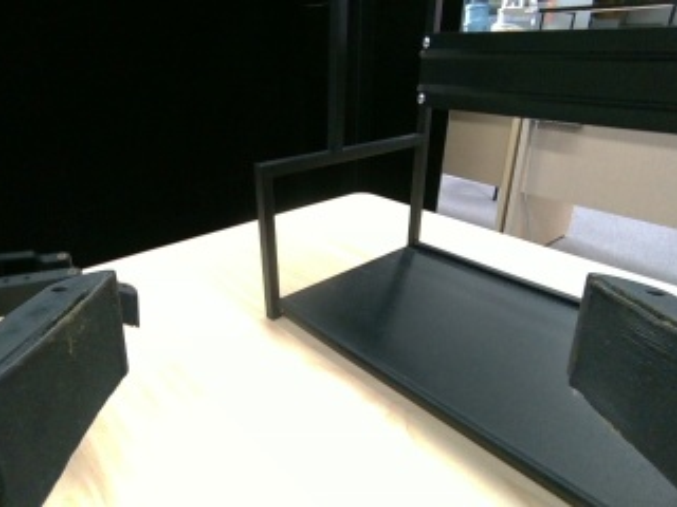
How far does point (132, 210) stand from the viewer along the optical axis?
1.323m

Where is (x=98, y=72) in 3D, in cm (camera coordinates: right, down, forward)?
(-61.5, -46.4, 112.6)

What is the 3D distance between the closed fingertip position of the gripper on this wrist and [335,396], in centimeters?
21.5

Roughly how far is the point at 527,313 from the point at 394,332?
12.0 cm

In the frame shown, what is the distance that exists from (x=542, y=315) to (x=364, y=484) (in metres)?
0.227

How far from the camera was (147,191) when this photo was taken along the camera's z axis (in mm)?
1340

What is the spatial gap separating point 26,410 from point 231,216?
1.582 meters

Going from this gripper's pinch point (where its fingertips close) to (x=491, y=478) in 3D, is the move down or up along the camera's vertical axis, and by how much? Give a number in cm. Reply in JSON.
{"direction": "down", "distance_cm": 11.6}

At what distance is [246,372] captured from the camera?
32.4 centimetres

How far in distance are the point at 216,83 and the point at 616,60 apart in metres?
1.261

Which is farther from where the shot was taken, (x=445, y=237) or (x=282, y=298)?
(x=445, y=237)

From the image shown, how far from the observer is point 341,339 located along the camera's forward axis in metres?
0.351

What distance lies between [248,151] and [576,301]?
1.305 metres

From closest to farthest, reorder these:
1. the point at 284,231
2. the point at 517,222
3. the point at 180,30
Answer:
the point at 284,231
the point at 180,30
the point at 517,222

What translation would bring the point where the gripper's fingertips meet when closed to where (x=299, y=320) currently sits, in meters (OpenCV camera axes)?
(-0.032, 0.048, 0.260)

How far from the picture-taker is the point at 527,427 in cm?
28.4

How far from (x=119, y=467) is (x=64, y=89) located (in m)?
1.132

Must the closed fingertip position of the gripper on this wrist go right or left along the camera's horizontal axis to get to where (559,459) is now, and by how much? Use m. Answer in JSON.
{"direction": "right", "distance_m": 0.122}

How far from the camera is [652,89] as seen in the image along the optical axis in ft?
1.007

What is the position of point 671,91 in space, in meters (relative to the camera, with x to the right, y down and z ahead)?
(0.205, -0.100, 0.301)

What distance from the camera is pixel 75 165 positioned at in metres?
1.156

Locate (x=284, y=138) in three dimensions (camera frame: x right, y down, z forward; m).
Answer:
(-0.194, -0.407, 1.617)

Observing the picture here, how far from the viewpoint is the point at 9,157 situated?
1.032 m

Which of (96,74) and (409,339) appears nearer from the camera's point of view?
(409,339)

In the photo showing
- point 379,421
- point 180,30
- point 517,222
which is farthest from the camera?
point 517,222

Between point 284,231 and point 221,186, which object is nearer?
point 284,231

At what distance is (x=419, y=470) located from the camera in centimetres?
25.9
